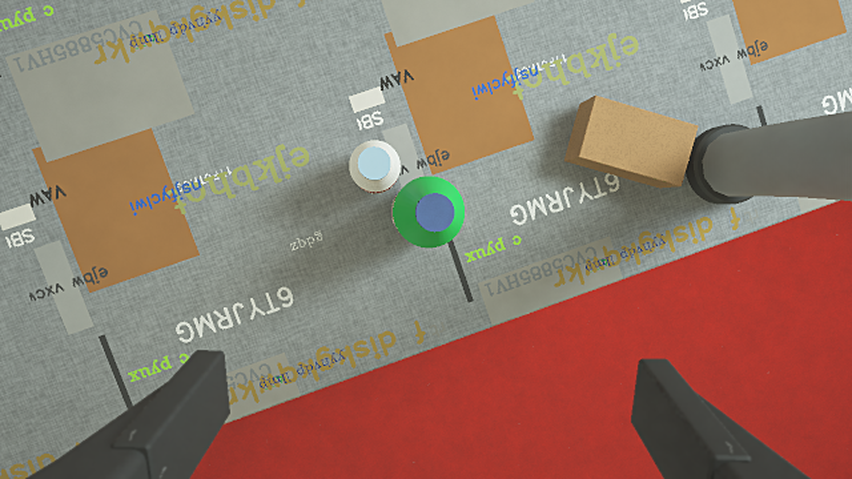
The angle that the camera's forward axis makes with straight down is 5°.
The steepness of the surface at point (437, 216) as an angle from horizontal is 0°.
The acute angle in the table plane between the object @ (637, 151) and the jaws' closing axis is 14°.
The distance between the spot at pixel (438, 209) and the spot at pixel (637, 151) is 27.0cm.
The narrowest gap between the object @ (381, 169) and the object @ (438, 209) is 0.9cm.
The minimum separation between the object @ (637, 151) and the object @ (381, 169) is 18.7cm.
